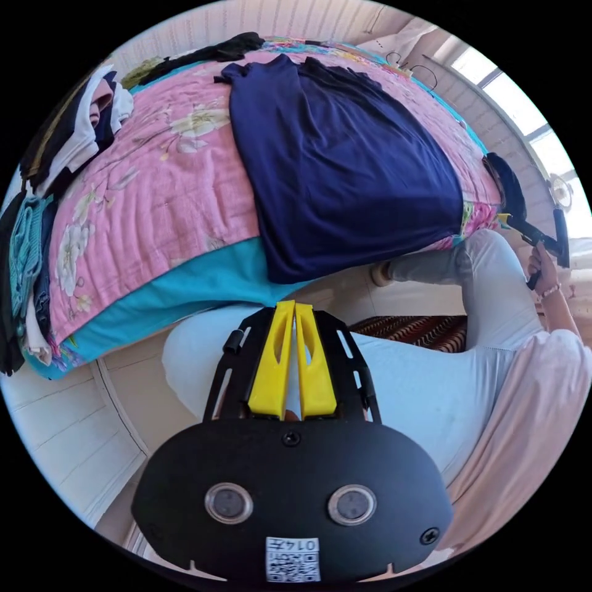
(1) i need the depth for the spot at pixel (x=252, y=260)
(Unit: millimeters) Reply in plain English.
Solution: That's 207 mm.
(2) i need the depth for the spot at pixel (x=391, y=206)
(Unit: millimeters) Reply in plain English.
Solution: That's 213 mm.
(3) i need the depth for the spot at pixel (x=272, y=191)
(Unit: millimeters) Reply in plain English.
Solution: That's 177 mm.
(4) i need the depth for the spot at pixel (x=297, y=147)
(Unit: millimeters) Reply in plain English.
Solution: That's 169 mm.
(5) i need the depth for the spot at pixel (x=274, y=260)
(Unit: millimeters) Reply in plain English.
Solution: That's 210 mm.
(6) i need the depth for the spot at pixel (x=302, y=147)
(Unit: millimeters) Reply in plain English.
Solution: That's 171 mm.
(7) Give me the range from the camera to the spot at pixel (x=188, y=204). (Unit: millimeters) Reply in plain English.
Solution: About 159 mm.
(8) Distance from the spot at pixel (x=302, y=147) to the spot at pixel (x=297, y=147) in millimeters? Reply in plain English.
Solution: About 7 mm, straight-line.
